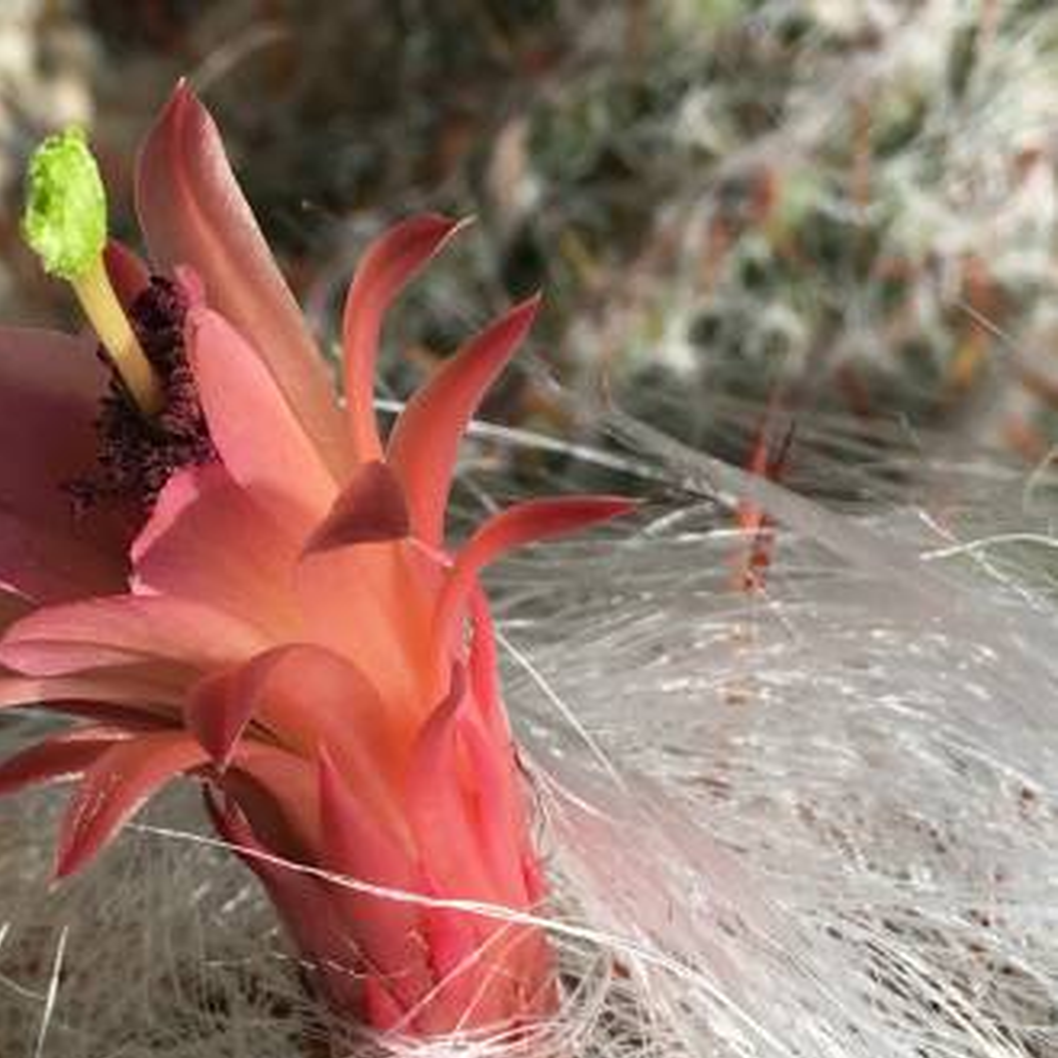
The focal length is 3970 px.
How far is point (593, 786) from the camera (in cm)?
25.4
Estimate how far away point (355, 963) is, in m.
0.224
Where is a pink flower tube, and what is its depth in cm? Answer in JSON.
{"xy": [223, 596], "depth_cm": 20.5}
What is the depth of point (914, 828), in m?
0.259
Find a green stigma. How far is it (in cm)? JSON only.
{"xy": [65, 207], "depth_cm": 20.5}
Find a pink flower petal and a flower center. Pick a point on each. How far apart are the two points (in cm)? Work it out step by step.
Pink flower petal: pixel (233, 262), depth ≈ 21.5 cm
Flower center: pixel (143, 432), depth ≈ 20.6 cm
Gap in the image plane ≈ 1.2 cm
Depth gap = 21.5 − 20.6 = 0.9 cm
Distance = √(gap in the image plane² + depth gap²) = √(1.2² + 0.9²) = 1.5 cm
